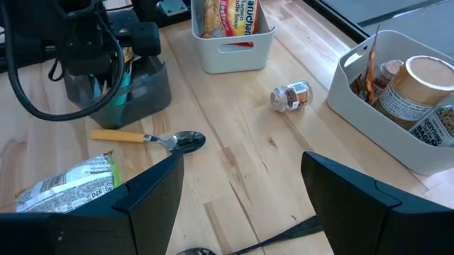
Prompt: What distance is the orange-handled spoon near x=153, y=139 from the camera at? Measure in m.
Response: about 0.35 m

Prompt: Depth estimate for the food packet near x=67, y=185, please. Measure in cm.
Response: about 27 cm

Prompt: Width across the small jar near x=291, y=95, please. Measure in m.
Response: about 0.04 m

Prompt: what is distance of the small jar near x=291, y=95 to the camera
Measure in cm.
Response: about 35 cm

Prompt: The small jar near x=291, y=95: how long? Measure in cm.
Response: about 6 cm

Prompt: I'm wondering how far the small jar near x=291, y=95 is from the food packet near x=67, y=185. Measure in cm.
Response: about 32 cm

